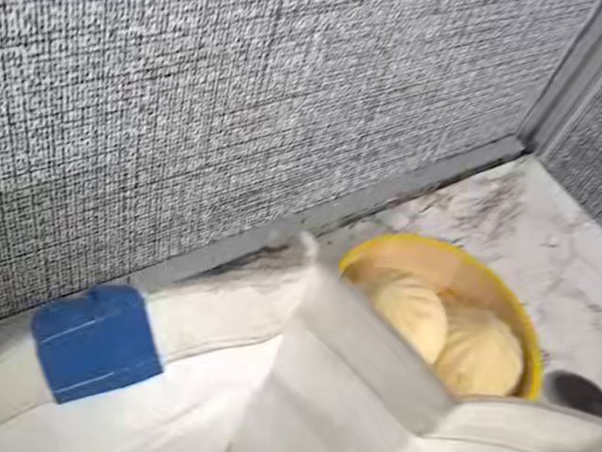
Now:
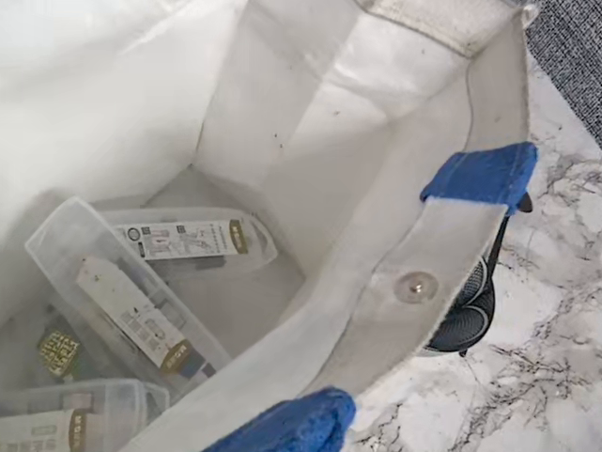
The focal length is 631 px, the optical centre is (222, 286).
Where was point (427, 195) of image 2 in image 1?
out of view
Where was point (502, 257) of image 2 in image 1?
out of view
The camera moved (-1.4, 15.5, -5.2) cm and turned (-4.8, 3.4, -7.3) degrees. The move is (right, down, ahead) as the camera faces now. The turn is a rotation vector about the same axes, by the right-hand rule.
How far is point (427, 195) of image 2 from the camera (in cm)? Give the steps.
Match in image 1: out of view, so can't triangulate
Estimated depth: about 24.6 cm
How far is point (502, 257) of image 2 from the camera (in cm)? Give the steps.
Match in image 1: out of view, so can't triangulate
Estimated depth: about 55.0 cm
